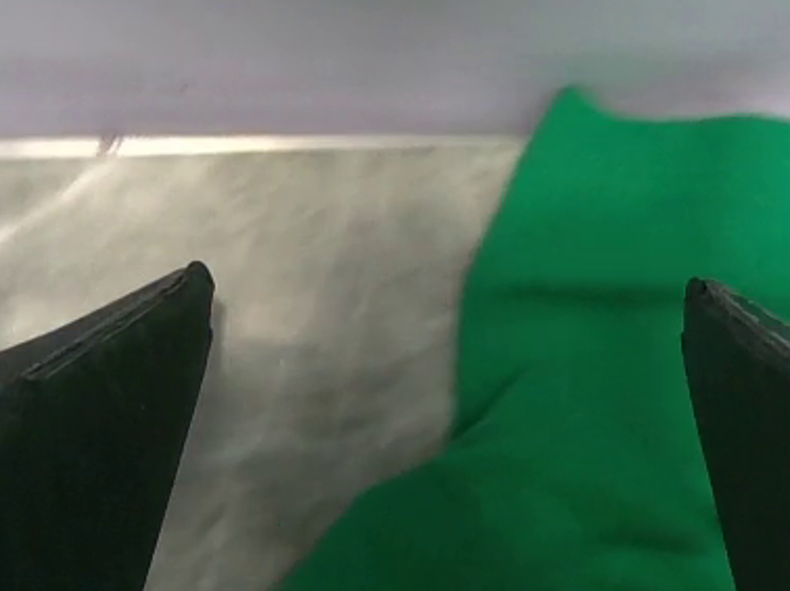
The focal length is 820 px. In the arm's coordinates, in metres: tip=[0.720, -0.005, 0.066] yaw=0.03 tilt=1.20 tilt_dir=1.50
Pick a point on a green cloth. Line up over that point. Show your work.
Green cloth: at (548, 558)
Going straight down, the gripper lands at: (411, 323)
Error right in the image ≈ 0.033 m
Error up in the image ≈ -0.050 m
Image right, in the arm's axes = (cos(yaw), sin(yaw)) = (cos(0.03), sin(0.03)) = (1.000, 0.030)
Image up, in the arm's axes = (-sin(yaw), cos(yaw)) = (-0.030, 1.000)
Move = error right · image right + error up · image up = 0.033 · (1.000, 0.030) + (-0.050) · (-0.030, 1.000) = (0.035, -0.049) m
Target = tip + move = (0.720, -0.005) + (0.035, -0.049) = (0.755, -0.054) m
Length of the move = √(0.035² + (-0.049)²) = 0.060 m
Lined up before the move (within 0.02 m)? 0.060 ≥ 0.02, so no
